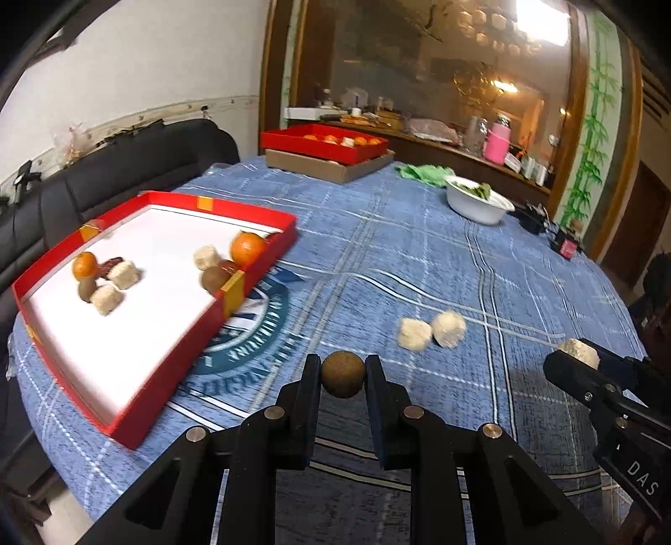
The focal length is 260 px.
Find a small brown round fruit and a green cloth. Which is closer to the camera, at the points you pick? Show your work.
Small brown round fruit: at (343, 371), depth ≈ 10.8 cm
Green cloth: at (432, 175), depth ≈ 55.2 cm
Comparison: 10.8 < 55.2
Closer to the camera: small brown round fruit
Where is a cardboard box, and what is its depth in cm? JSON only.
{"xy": [336, 173], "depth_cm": 44.7}
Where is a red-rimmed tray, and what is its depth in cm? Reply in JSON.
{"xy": [120, 364], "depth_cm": 12.7}
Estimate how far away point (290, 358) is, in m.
0.168
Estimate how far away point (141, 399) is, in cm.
10.0
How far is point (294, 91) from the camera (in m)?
0.962
